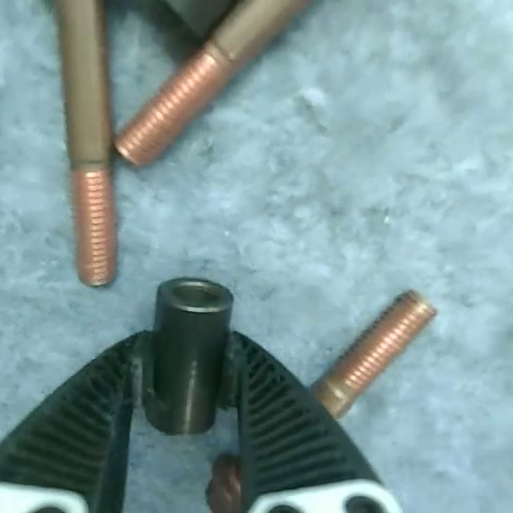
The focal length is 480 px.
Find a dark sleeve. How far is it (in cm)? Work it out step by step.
Pixel: (192, 315)
Opposite edges: (172, 434), (194, 278)
Span in pixels = √((194 − 172)² + (434 − 278)²) = 158 px
Actual span ≈ 3.5 cm
Distance = focal length × actual span ÷ span in pixels = 480 × 3.5 ÷ 158 = 10.6 cm
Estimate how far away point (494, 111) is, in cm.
10.2
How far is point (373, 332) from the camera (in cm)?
11.6
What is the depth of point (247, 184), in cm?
11.0
